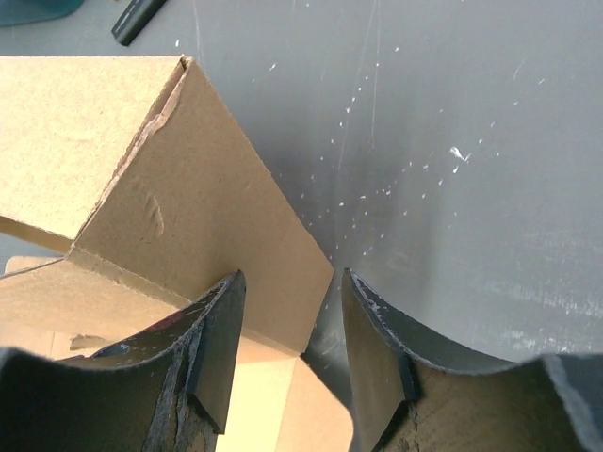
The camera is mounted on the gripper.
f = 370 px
which farther point (x=476, y=355) or point (x=94, y=220): point (x=94, y=220)
point (x=94, y=220)–point (x=440, y=153) distance: 20 centimetres
point (x=442, y=325) distance from viewpoint: 22 centimetres
range to point (x=530, y=137): 21 centimetres
point (x=440, y=153) depth estimate: 24 centimetres
